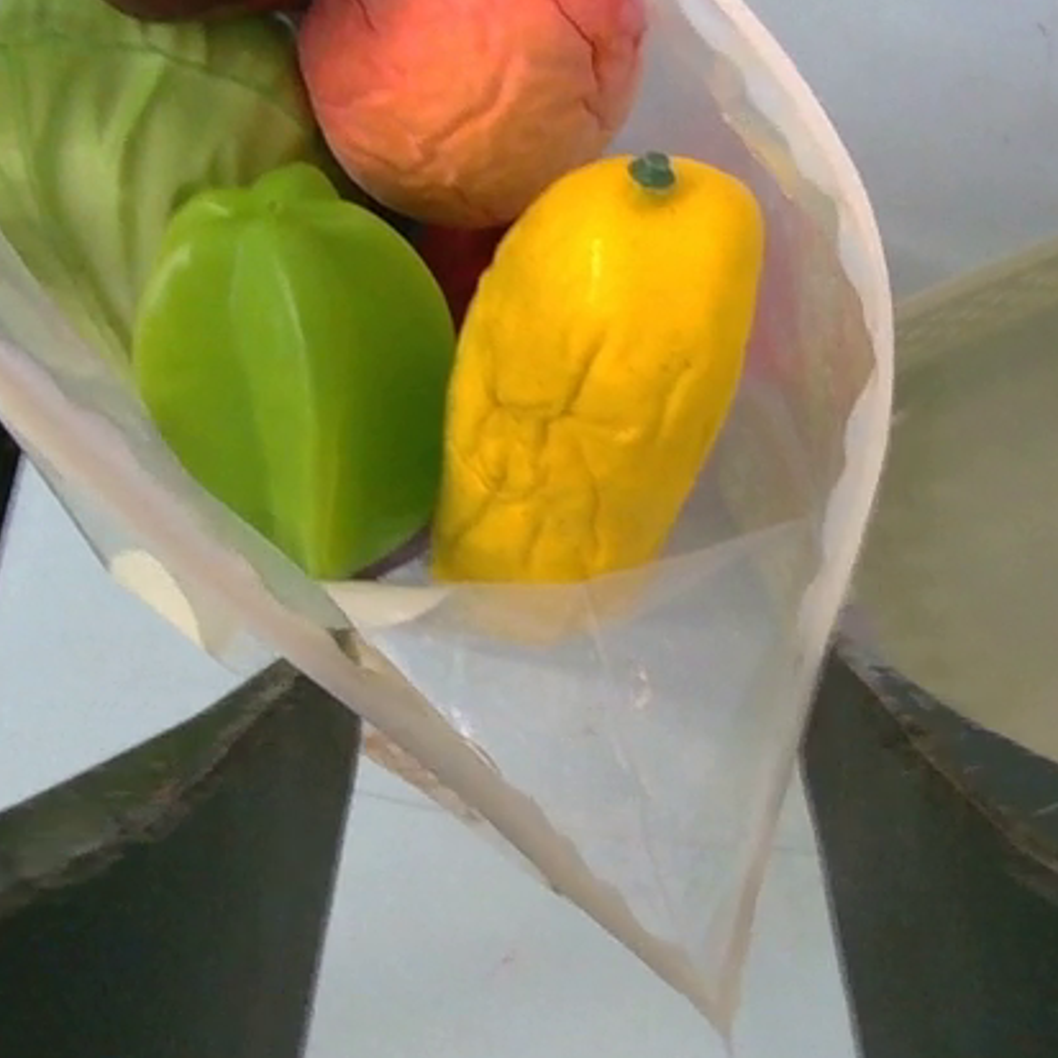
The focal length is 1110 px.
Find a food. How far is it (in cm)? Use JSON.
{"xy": [477, 16], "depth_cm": 17.6}
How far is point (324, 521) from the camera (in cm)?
18.4
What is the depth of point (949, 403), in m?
0.378
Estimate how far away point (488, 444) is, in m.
0.182
